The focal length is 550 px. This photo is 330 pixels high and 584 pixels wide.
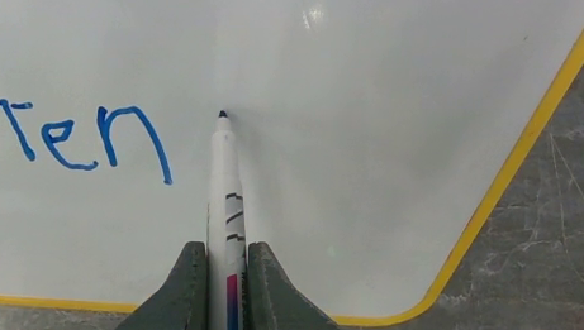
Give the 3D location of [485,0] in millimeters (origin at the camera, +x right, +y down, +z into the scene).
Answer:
(56, -48, 168)

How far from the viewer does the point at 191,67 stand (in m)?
0.172

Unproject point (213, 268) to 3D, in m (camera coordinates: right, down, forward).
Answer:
(-0.019, 0.025, 0.128)

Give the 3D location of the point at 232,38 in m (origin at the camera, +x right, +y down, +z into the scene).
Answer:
(-0.018, -0.038, 0.167)

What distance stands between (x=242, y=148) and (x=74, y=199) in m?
0.070

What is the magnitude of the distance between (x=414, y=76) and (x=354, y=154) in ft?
0.117

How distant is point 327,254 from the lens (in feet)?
0.779

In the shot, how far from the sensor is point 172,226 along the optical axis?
21.9 cm

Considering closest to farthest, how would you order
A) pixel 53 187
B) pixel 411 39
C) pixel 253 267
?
pixel 253 267 → pixel 411 39 → pixel 53 187

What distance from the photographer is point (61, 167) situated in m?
0.194

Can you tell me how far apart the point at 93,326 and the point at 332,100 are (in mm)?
177

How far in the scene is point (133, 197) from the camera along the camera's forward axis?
8.14 inches

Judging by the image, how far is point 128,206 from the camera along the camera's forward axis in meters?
0.209

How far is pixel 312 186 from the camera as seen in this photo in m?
0.211

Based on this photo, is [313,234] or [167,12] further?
[313,234]

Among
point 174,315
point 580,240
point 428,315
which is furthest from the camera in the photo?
point 580,240

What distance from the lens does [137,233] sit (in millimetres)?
219

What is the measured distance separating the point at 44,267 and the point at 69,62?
0.349 feet

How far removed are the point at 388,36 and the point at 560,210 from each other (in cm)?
21.4

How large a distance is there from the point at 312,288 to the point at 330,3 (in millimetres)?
138

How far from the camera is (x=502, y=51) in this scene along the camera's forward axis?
7.06 inches

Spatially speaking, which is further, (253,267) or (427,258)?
(427,258)

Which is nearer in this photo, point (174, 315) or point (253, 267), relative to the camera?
point (174, 315)
